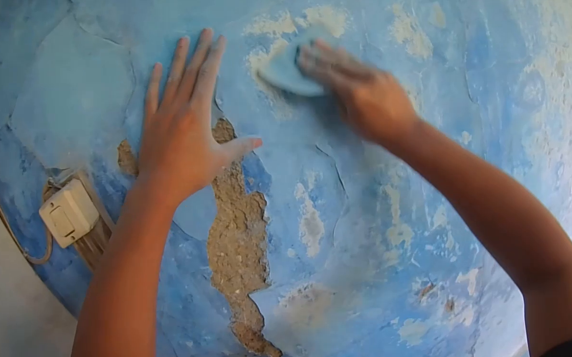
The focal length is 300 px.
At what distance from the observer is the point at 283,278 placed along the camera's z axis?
42.4 cm

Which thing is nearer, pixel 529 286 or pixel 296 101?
pixel 529 286

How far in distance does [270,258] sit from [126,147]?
0.248 metres

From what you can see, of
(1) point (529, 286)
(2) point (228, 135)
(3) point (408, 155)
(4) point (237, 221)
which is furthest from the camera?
(4) point (237, 221)

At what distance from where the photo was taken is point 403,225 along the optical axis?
451 mm

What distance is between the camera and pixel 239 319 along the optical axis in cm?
42.8

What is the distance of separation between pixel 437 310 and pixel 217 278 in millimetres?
498

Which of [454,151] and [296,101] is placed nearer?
[454,151]

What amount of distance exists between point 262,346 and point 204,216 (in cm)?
26.8

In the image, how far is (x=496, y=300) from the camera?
0.624 m

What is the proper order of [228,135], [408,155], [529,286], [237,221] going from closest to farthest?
1. [529,286]
2. [408,155]
3. [228,135]
4. [237,221]

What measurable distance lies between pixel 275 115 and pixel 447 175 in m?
0.211

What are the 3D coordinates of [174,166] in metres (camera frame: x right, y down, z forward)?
(-0.107, -0.014, 0.269)

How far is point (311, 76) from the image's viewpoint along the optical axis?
0.333 metres

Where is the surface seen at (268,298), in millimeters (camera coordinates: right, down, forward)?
(-29, 184, 428)

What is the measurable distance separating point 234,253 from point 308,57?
0.894 feet

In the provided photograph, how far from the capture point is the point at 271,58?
0.330m

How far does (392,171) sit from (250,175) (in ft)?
0.678

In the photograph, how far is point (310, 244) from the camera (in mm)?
419

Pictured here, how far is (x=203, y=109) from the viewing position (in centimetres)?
28.7

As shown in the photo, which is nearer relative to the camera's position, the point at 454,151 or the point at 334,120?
the point at 454,151

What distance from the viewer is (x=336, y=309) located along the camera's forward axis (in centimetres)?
47.5

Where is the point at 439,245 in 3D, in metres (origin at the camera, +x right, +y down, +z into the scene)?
(0.287, 0.123, 0.489)
